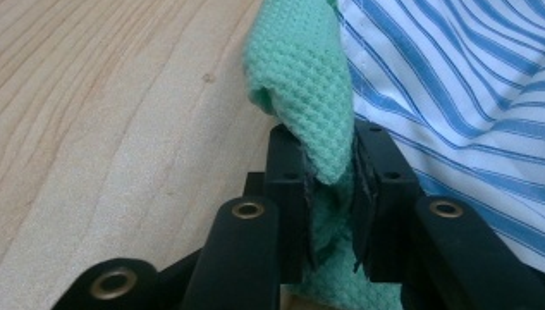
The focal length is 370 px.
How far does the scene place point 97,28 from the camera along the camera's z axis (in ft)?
0.438

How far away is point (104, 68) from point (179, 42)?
0.086ft

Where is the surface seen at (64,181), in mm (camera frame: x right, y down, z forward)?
(-58, 8, 109)

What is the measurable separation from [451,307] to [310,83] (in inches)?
2.20

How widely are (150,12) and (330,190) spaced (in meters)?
0.095

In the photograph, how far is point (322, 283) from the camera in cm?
8.7

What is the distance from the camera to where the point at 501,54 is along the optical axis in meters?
0.123

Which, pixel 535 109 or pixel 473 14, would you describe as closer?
pixel 535 109

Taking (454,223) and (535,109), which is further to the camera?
(535,109)

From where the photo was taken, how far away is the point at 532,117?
0.342 feet

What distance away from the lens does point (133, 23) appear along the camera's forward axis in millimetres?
136

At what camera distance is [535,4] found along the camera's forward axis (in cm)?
12.7

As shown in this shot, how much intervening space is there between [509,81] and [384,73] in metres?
0.047

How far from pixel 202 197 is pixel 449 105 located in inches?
3.12

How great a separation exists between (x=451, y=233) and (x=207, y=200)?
0.068 m

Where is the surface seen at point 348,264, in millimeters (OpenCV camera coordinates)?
(18, 26, 87)

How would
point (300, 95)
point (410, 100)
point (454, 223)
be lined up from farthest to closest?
point (410, 100), point (300, 95), point (454, 223)

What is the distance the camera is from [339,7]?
10.7 cm

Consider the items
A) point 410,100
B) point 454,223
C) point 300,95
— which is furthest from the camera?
point 410,100

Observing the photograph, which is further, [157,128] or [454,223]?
[157,128]

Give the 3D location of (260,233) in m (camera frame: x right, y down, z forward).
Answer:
(-0.002, 0.014, 0.066)

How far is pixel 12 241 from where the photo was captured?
101 mm

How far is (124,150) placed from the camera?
0.114 metres
